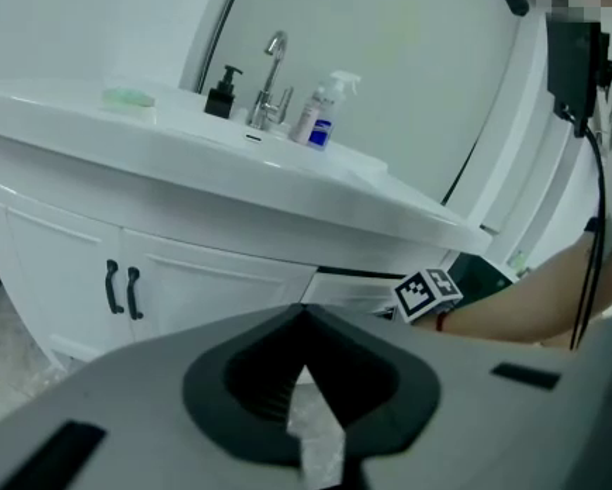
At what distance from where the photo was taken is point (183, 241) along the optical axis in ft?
0.86

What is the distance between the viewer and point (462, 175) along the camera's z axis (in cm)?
117.2

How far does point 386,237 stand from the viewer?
1.098 ft

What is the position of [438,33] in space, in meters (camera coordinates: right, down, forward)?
(0.668, -0.996, 0.616)

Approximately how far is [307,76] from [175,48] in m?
0.50

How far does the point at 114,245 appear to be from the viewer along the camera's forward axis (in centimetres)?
23.8

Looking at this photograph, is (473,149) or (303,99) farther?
(473,149)

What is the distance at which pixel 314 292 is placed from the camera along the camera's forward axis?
37.1 cm

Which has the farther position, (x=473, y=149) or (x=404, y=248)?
(x=473, y=149)

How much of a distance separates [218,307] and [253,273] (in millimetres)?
97

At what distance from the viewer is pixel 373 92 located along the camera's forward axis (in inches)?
30.06

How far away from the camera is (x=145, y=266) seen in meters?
0.27

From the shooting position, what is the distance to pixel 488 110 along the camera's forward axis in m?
0.95

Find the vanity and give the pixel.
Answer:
(210, 142)

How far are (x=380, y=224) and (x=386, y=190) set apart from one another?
27.9 cm

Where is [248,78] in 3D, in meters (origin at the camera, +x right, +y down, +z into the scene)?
(-0.220, -0.615, 0.624)

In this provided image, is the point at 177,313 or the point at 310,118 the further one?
the point at 310,118

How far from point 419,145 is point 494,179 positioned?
1.892 feet
